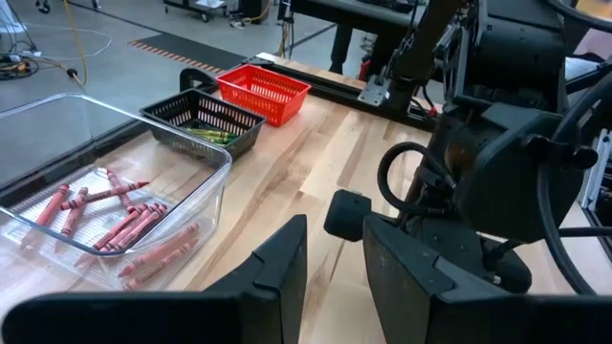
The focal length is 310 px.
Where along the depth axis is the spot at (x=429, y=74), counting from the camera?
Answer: 0.592 metres.
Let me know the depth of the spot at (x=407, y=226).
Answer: 0.267 metres.
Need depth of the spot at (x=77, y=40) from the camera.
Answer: 2.831 metres.
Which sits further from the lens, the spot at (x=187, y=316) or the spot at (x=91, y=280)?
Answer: The spot at (x=91, y=280).
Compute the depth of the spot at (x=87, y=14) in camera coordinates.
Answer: 3.376 metres.
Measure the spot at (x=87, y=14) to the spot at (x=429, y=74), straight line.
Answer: 4.165 metres.
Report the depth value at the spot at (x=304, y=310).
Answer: 0.309 metres.
